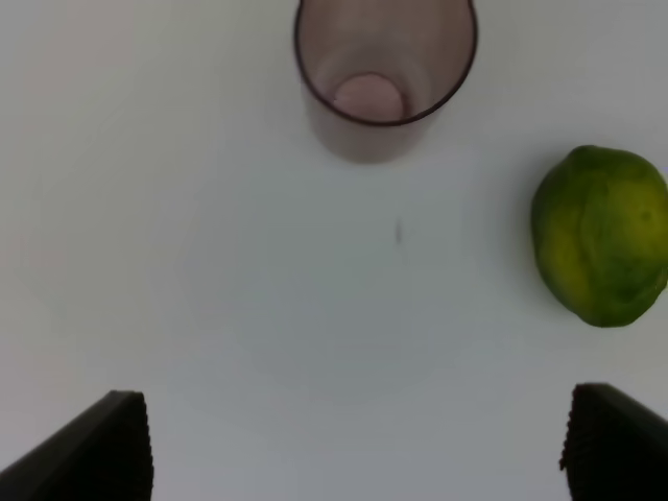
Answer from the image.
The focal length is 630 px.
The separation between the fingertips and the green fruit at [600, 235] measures 19.2 cm.
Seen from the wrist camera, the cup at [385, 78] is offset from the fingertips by 2.2 cm right.
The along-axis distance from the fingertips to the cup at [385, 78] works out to 24.4 cm.
